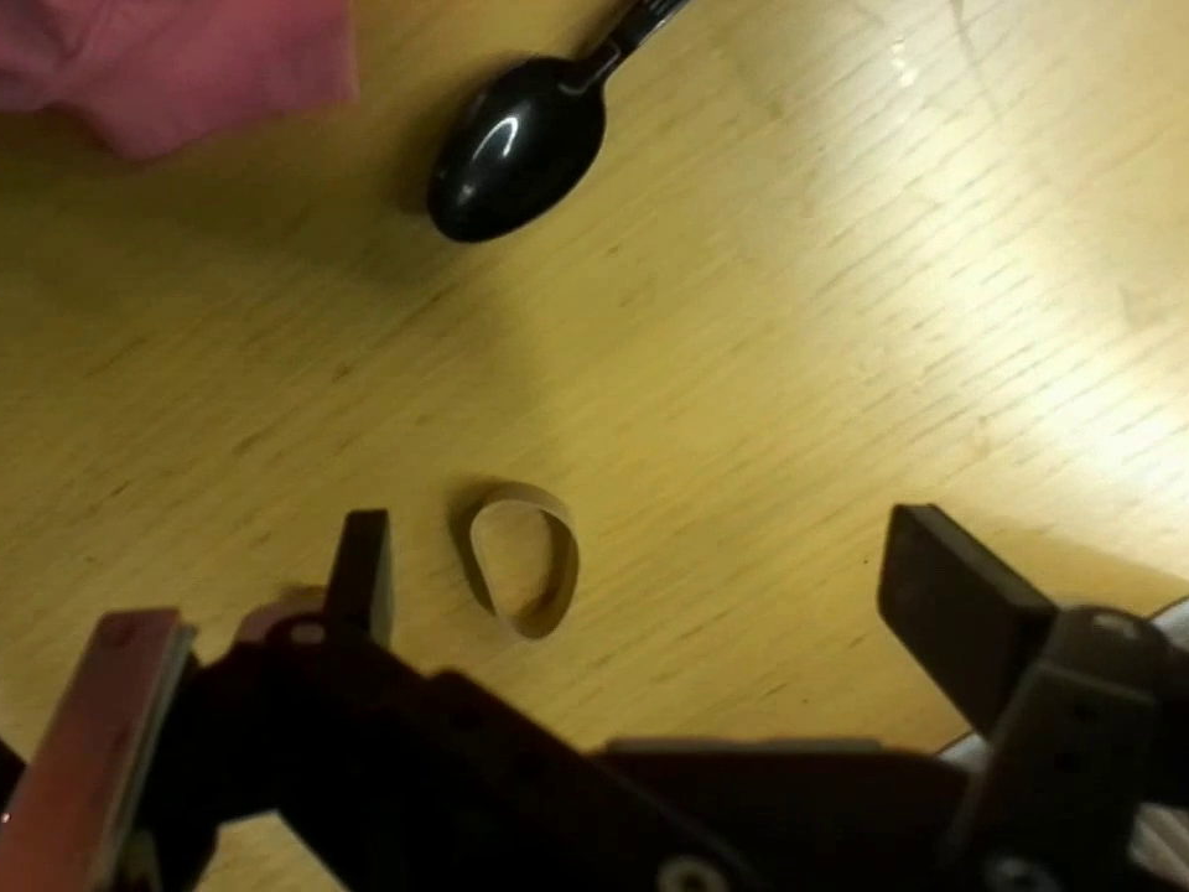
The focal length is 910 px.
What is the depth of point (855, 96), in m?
0.248
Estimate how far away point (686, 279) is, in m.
0.264
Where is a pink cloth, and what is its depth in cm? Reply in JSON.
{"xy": [174, 69], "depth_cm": 23.7}
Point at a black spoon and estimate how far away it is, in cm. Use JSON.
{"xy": [520, 150], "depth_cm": 24.1}
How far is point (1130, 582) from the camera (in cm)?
28.6
